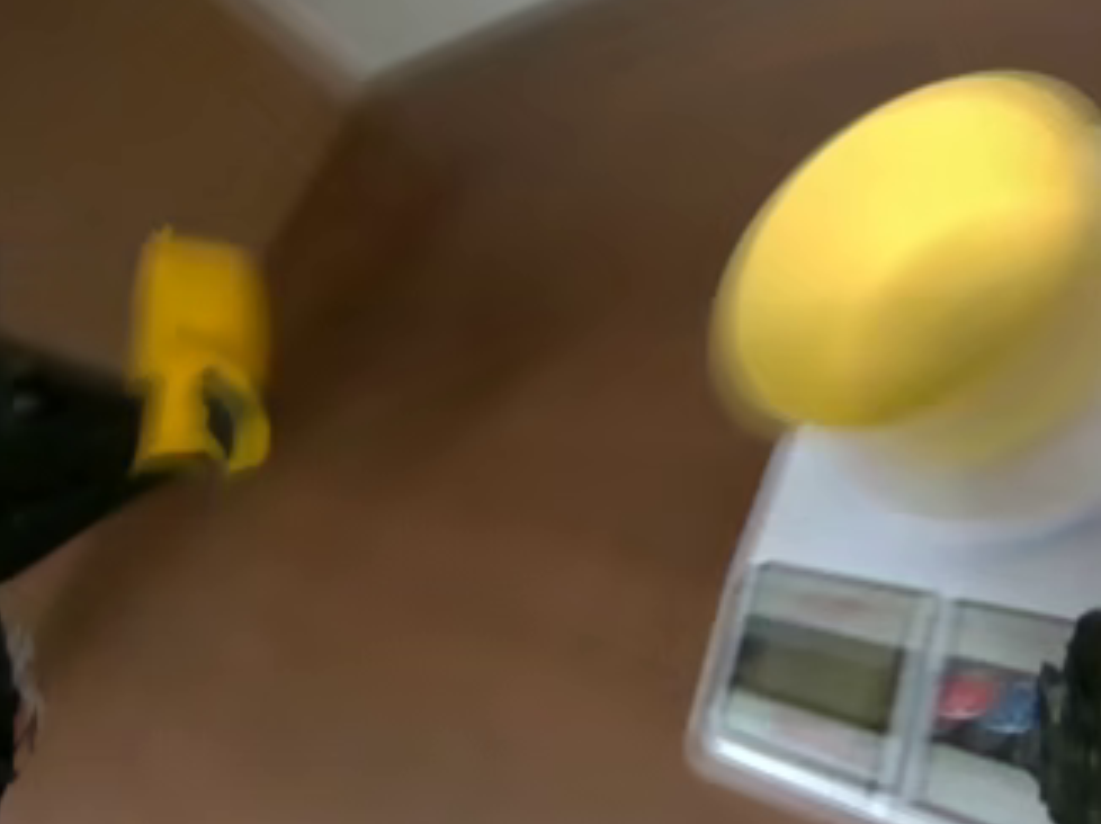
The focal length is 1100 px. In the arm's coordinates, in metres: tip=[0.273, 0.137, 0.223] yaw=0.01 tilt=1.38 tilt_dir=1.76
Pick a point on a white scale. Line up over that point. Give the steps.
White scale: at (916, 575)
Where the gripper would land: below the picture
Gap right in the picture ~ -0.051 m
Gap up in the picture ~ 0.136 m
Picture right, in the arm's axes = (cos(yaw), sin(yaw)) = (cos(0.01), sin(0.01)) = (1.000, 0.010)
Picture up, in the arm's axes = (-sin(yaw), cos(yaw)) = (-0.010, 1.000)
Move = gap right * picture right + gap up * picture up = -0.051 * (1.000, 0.010) + 0.136 * (-0.010, 1.000) = (-0.052, 0.135) m
New position = tip + move = (0.273, 0.137) + (-0.052, 0.135) = (0.221, 0.272) m
Length of the move = sqrt((-0.052)**2 + 0.135**2) = 0.145 m
Lined up before moving (within 0.02 m)? 0.145 >= 0.02, so no
